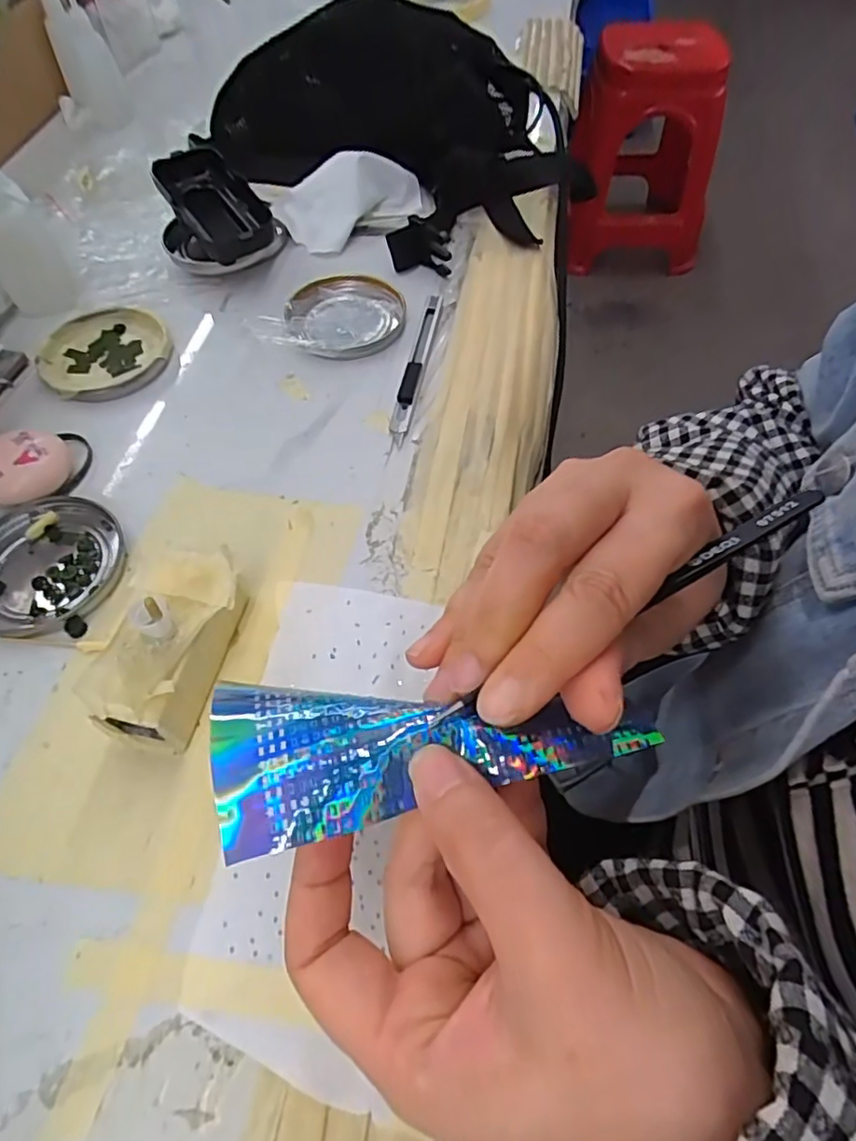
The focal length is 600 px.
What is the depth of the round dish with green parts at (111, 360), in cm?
39.1
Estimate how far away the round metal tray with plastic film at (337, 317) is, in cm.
40.3
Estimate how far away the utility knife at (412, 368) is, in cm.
38.2
